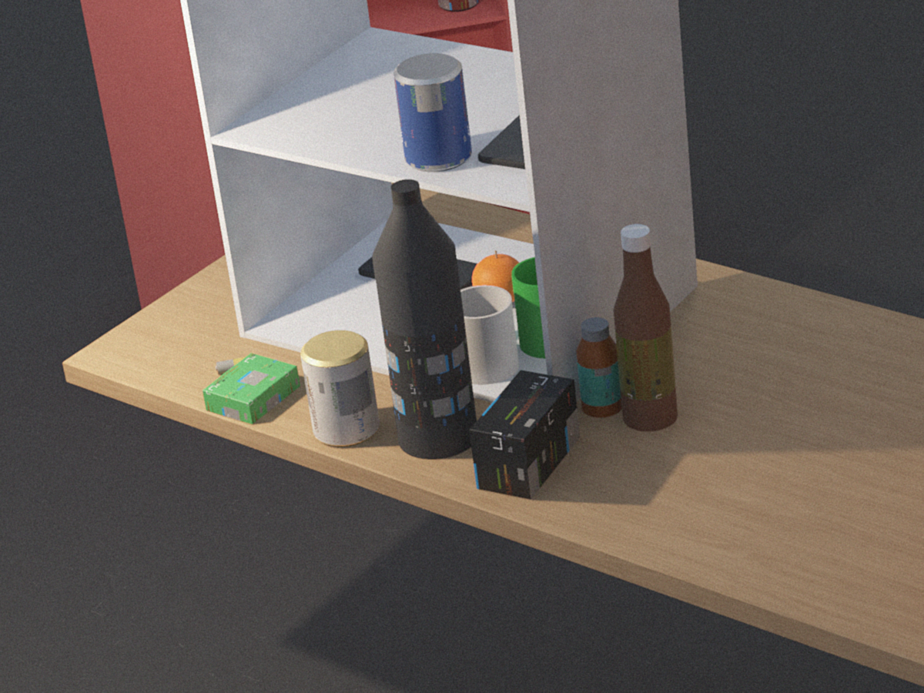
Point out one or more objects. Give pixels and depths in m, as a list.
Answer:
- box (524, 434): 2.667 m

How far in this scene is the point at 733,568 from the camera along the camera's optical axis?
2559 millimetres

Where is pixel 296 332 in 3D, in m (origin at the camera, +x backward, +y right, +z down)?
(-3.034, -0.194, -0.017)

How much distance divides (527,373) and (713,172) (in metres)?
1.899

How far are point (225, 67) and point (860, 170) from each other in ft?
6.234

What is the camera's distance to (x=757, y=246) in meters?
4.354

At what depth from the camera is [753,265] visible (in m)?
4.300

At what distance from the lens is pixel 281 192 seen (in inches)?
120.11

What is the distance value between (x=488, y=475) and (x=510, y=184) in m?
0.310

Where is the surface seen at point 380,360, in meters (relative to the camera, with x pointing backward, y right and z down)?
(-2.958, -0.093, 0.016)

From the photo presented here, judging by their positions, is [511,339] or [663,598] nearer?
[511,339]

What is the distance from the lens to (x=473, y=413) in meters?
2.792

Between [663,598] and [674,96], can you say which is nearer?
[674,96]

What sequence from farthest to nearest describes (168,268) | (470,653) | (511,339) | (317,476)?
(168,268), (317,476), (470,653), (511,339)

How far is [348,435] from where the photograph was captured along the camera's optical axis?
9.227 feet

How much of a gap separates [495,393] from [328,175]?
0.412 metres

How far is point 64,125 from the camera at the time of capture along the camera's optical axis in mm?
5055

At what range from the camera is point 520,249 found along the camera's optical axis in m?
3.148
